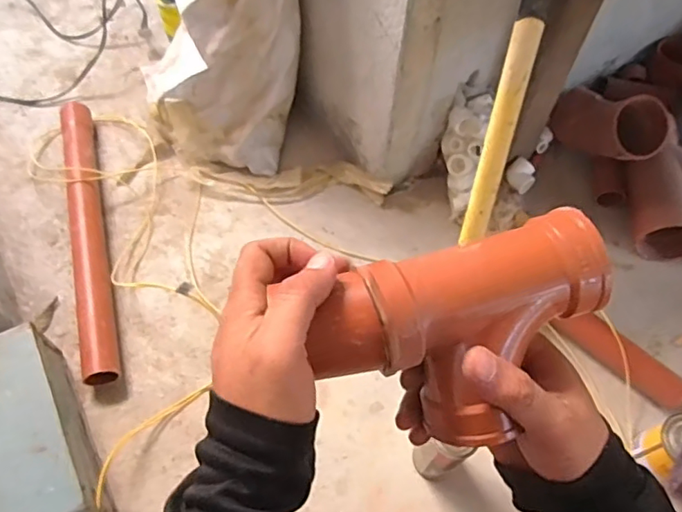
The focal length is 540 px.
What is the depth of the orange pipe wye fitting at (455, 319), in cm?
30.1
